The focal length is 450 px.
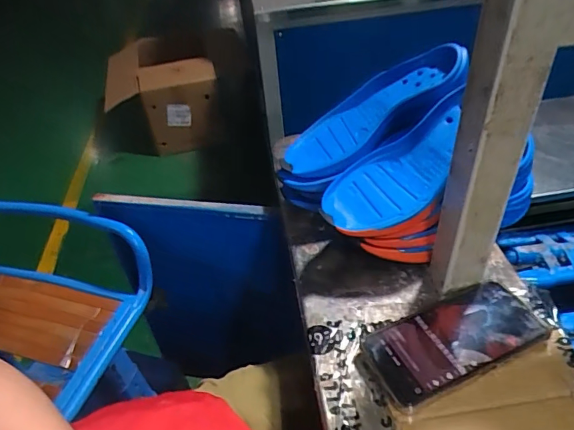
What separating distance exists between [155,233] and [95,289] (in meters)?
0.14

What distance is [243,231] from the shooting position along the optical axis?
747 millimetres

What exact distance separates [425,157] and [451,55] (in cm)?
14.0

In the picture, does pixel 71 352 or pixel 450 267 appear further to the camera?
pixel 71 352

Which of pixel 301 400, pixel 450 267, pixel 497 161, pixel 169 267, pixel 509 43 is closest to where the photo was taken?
pixel 509 43

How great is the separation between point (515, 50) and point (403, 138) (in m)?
0.19

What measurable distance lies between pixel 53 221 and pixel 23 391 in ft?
5.55

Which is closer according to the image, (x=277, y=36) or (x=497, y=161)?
(x=497, y=161)

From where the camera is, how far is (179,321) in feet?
3.08

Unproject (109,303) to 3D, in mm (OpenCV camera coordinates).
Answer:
(-307, 153, 780)

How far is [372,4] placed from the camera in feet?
4.29

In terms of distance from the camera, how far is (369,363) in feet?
1.35

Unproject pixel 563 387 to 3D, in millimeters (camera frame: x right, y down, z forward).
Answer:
(239, 149, 389)

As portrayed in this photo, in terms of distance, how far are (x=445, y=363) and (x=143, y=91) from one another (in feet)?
6.70

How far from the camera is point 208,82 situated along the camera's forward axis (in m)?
2.04

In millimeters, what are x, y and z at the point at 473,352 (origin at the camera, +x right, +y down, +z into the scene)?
(167, 124, 404)

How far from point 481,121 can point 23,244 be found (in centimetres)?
190.3

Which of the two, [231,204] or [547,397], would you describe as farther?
[231,204]

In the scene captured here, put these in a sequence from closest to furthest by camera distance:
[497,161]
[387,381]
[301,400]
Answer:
[497,161], [387,381], [301,400]

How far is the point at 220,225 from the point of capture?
0.75 m

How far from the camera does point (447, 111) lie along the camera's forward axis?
1.567 ft

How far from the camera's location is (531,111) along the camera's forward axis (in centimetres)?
33.1

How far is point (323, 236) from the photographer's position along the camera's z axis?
1.830 ft
